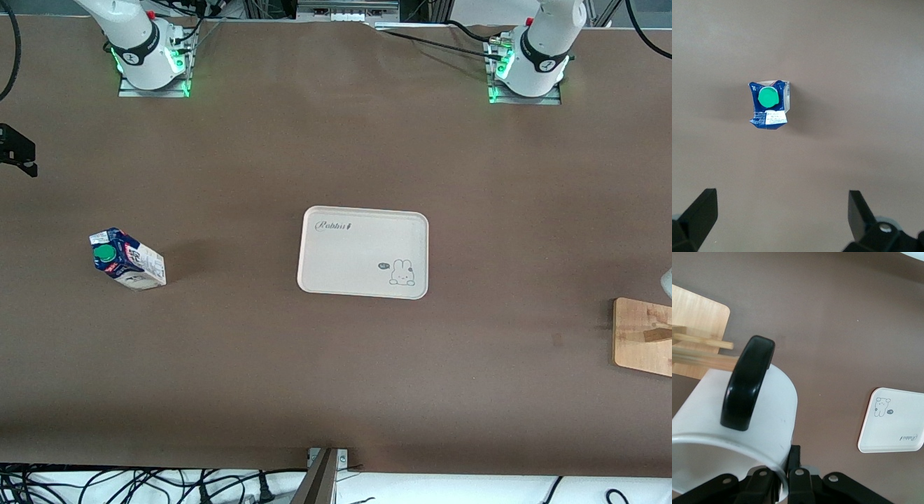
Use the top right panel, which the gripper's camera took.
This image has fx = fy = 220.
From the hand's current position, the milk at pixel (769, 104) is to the left.
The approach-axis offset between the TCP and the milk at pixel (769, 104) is 206 millimetres.
